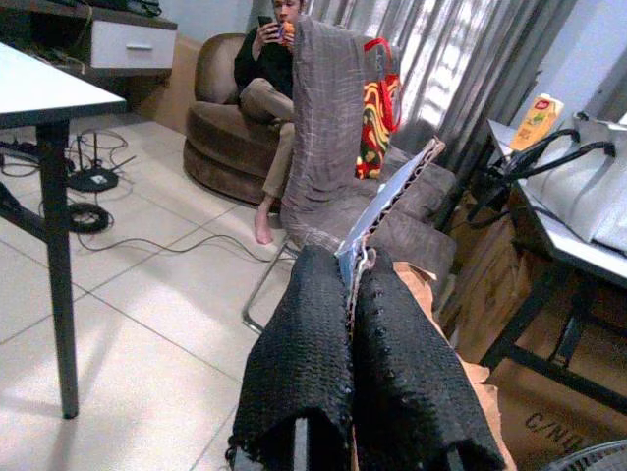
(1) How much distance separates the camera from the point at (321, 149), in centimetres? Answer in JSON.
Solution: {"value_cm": 100.7}
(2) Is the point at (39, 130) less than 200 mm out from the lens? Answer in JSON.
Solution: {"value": false}
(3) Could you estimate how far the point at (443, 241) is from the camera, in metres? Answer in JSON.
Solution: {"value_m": 1.162}
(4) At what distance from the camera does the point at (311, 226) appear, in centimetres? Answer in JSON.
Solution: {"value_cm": 100.6}
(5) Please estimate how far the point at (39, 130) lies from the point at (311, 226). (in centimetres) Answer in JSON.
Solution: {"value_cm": 61.9}
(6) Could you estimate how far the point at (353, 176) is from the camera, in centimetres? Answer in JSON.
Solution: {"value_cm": 127.3}
